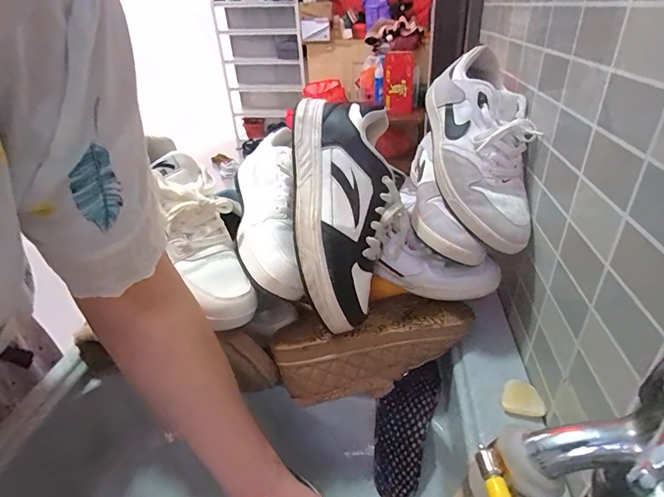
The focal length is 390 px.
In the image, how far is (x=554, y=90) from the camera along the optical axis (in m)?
0.363

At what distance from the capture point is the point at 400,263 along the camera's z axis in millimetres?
474

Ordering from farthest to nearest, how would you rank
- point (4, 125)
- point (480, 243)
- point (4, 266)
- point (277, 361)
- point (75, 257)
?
1. point (277, 361)
2. point (480, 243)
3. point (75, 257)
4. point (4, 266)
5. point (4, 125)

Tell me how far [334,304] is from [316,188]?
13.0 cm

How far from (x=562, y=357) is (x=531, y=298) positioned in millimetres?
91

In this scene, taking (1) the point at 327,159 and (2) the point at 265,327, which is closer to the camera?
(1) the point at 327,159

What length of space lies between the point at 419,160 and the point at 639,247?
335mm

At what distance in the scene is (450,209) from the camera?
0.435 meters

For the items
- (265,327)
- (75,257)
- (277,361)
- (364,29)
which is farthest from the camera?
(364,29)

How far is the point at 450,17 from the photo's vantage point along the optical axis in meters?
1.175

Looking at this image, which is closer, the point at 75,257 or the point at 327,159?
the point at 75,257

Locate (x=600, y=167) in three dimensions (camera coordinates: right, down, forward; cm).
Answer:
(20.6, -6.2, 28.1)

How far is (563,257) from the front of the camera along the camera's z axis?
34.1cm

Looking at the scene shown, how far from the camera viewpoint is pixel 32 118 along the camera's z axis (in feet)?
0.734

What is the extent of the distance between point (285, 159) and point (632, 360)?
0.415 meters

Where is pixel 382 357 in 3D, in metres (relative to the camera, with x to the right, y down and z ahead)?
(0.061, 0.130, 0.457)

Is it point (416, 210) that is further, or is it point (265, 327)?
point (265, 327)

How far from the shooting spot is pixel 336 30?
8.542 ft

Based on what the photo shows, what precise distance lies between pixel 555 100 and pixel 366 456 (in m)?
0.470

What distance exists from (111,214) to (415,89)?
2.342 m

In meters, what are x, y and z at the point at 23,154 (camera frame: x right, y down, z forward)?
(-0.172, -0.053, 0.231)

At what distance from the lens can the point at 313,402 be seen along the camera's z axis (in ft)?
1.546

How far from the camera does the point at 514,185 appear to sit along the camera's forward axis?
433 mm
